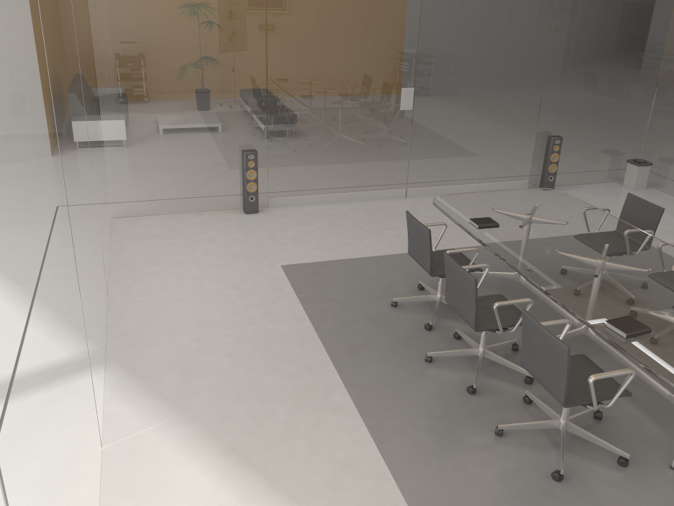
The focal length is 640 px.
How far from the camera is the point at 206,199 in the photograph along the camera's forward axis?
708 cm

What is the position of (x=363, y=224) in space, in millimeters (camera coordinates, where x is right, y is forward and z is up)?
(288, 6921, 305)

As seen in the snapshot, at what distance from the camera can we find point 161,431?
12.3ft

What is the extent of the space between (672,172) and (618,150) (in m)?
0.71

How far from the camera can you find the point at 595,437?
12.1 feet

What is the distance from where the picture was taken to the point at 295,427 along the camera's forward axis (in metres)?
3.83

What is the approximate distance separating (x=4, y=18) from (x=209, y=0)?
477 centimetres

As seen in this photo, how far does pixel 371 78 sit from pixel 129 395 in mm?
4489

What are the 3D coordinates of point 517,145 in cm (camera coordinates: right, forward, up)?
(226, 799, 134)

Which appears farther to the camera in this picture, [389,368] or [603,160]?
[603,160]

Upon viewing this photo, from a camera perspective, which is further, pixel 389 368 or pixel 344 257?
pixel 344 257

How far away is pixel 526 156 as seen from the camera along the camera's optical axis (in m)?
8.10

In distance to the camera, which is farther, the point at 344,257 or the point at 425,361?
the point at 344,257

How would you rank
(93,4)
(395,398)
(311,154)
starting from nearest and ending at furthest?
(395,398) < (93,4) < (311,154)

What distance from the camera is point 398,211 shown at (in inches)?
290

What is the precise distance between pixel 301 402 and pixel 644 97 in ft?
21.9

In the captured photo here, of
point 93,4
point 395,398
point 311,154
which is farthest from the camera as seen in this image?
point 311,154

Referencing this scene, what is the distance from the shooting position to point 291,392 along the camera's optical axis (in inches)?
163

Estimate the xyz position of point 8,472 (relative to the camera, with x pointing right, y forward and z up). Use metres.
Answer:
(-0.74, 1.44, -0.49)

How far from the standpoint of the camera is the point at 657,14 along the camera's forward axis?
309 inches

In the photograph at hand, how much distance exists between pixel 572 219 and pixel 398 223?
7.16ft

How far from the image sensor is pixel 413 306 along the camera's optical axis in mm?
5264

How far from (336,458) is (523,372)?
1489 mm
